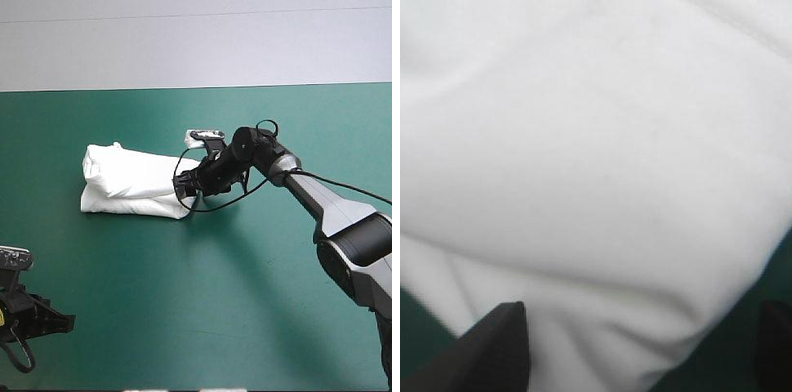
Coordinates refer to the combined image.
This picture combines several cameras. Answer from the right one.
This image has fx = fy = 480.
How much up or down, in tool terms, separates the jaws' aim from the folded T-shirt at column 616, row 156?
Up 42mm.

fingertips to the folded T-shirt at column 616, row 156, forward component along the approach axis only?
21mm.

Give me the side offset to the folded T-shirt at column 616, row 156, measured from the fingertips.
Left 6mm.

